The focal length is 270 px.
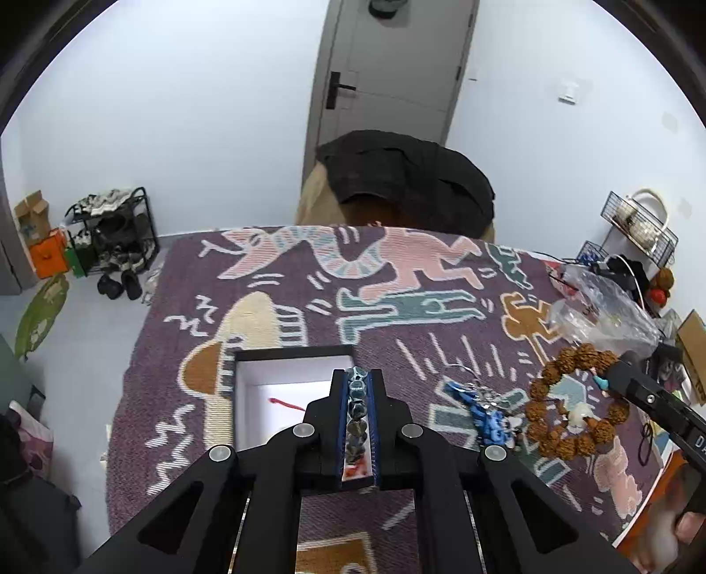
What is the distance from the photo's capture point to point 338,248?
1.413 feet

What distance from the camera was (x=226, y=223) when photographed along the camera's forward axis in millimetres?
1576

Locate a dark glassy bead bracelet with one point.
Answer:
[356, 411]

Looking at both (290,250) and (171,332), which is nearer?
(171,332)

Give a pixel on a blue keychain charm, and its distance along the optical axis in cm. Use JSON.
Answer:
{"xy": [485, 415], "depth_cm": 24.2}

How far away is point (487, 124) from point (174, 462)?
1.70 m

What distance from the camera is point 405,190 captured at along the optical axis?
613 mm

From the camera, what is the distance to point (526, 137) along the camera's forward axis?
0.88 metres

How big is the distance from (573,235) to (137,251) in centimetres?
227.0

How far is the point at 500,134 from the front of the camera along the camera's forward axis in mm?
1032

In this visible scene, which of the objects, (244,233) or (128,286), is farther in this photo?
(128,286)

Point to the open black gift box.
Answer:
[246,389]

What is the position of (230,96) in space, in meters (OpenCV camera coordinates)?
(-0.676, -1.140, 1.022)

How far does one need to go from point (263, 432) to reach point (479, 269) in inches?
17.86

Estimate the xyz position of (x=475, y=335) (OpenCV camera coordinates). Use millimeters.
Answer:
(167, 40, 352)

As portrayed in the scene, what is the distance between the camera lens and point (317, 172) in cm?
59.4

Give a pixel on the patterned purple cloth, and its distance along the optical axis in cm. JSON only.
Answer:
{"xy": [397, 283], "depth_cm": 40.5}

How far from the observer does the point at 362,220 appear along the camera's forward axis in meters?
0.62

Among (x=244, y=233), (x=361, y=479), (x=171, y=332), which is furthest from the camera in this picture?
(x=244, y=233)

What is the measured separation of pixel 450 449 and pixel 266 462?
0.170ft

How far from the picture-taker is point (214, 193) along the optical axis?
1.41 metres
